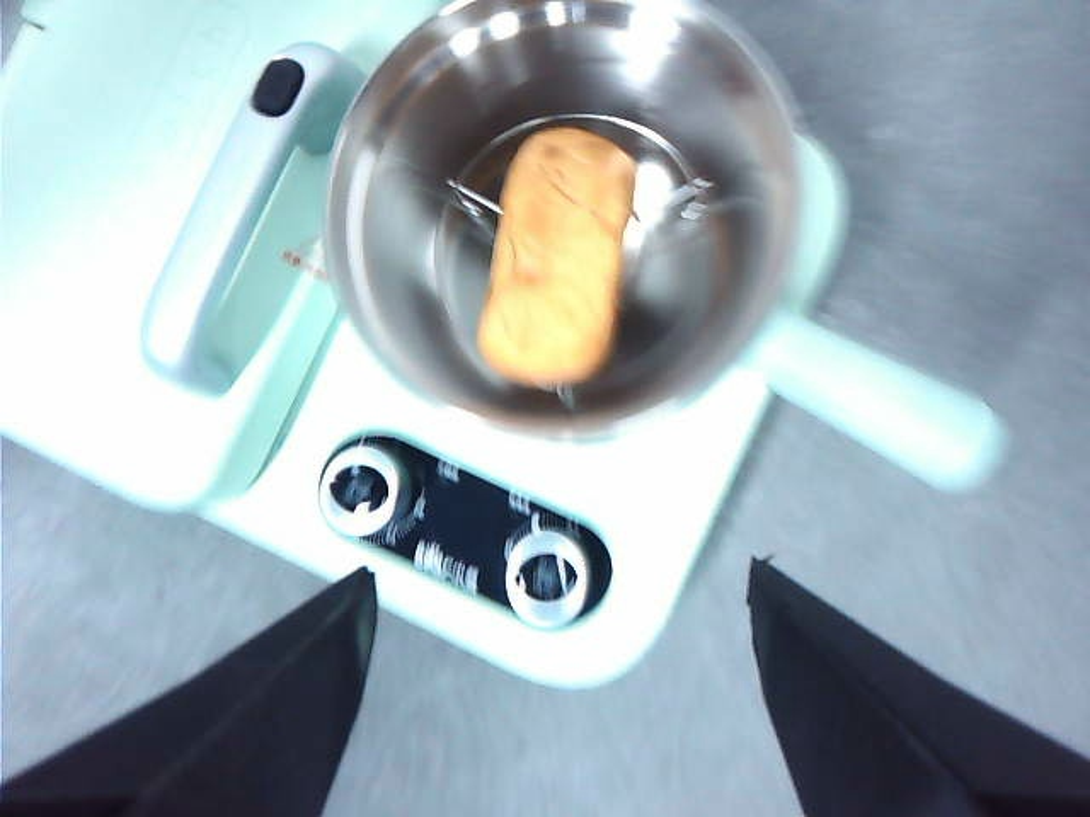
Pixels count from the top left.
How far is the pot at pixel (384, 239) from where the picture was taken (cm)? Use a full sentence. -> The camera sees the pot at pixel (384, 239) at a depth of 26.5 cm.
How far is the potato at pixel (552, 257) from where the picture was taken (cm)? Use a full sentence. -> The camera sees the potato at pixel (552, 257) at a depth of 25.1 cm.
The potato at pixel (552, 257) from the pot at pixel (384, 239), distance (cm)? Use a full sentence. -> The Euclidean distance from the potato at pixel (552, 257) to the pot at pixel (384, 239) measures 6.1 cm.
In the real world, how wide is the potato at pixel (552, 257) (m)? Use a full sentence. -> The width across the potato at pixel (552, 257) works out to 0.043 m.
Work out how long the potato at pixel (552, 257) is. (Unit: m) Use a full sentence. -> The longest measurement of the potato at pixel (552, 257) is around 0.088 m.
